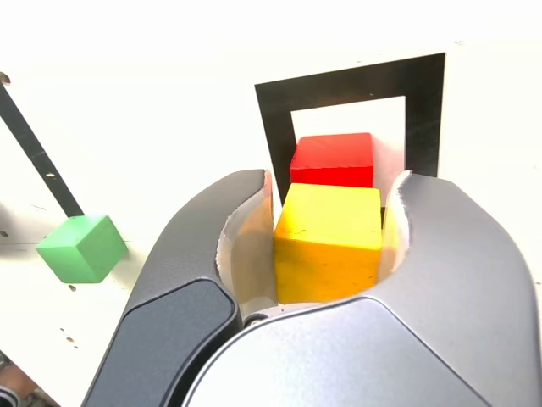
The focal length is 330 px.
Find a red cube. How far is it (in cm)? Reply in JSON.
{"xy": [333, 158], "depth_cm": 16.5}
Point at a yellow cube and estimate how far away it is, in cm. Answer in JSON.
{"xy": [329, 242], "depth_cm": 11.5}
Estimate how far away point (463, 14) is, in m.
0.15
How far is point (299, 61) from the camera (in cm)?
17.3
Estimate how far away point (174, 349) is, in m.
0.06
